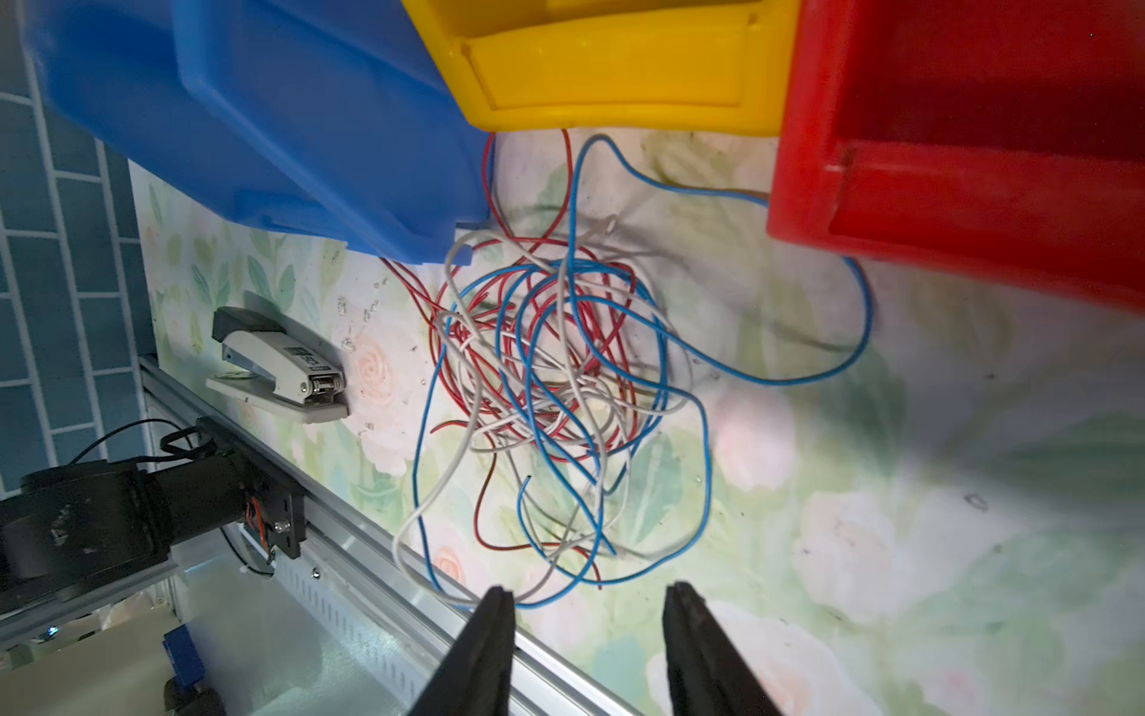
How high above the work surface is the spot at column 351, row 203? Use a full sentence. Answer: Measured up from the work surface, the spot at column 351, row 203 is at 0.075 m.
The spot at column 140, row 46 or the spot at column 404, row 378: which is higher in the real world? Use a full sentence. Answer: The one that's higher is the spot at column 140, row 46.
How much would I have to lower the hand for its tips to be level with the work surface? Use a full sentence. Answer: To bring its tips level with the work surface, the hand must descend 0.084 m.
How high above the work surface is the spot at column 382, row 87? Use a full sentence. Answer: Relative to the work surface, the height of the spot at column 382, row 87 is 0.063 m.
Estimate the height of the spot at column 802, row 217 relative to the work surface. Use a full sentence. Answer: Relative to the work surface, the height of the spot at column 802, row 217 is 0.038 m.
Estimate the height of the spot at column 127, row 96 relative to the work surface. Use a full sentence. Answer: Relative to the work surface, the height of the spot at column 127, row 96 is 0.089 m.
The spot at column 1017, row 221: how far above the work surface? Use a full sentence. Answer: The spot at column 1017, row 221 is 0.036 m above the work surface.
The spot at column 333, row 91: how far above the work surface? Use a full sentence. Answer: Relative to the work surface, the height of the spot at column 333, row 91 is 0.080 m.
